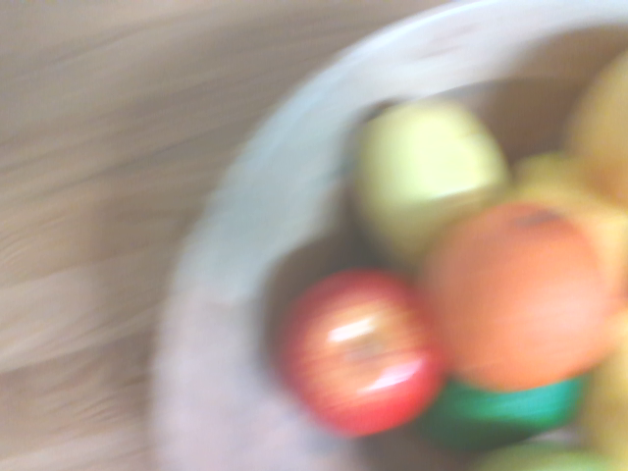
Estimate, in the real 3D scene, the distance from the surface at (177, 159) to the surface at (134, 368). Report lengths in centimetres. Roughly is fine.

13 cm

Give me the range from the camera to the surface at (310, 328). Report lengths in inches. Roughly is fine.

10 in

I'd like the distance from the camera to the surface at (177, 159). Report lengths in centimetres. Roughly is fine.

39 cm

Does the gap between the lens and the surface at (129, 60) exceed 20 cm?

yes

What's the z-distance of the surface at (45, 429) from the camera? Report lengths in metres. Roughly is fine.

0.36 m

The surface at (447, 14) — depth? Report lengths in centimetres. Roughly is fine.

27 cm

